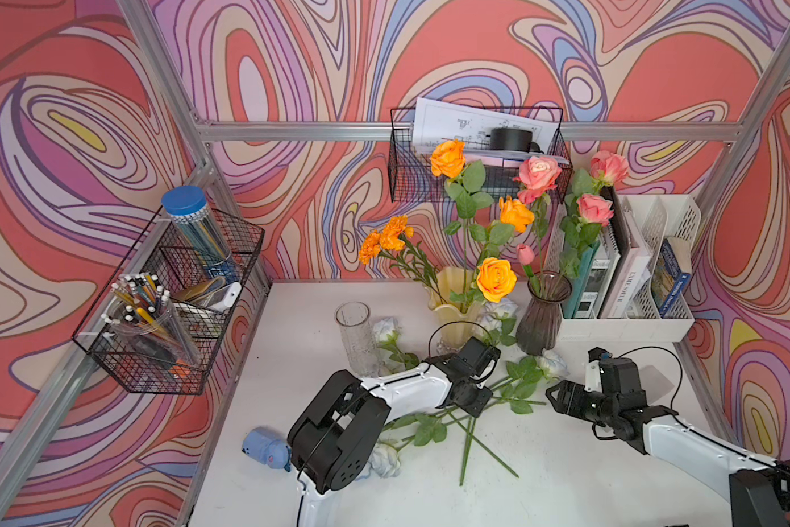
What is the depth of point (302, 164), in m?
0.991
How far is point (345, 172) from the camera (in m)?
1.012
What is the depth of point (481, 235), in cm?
83.7
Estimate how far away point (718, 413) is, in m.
1.009
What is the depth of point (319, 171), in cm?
101.0
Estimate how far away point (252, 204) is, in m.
1.065
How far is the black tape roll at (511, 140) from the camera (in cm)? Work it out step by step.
Opposite edges: (489, 140), (533, 140)
Physical size ≈ 8.9 cm
Size in the image = 533 - 489 = 44 px
Focal length ≈ 420 px
Depth = focal length * physical size / size in the image = 420 * 8.9 / 44 = 85.0 cm
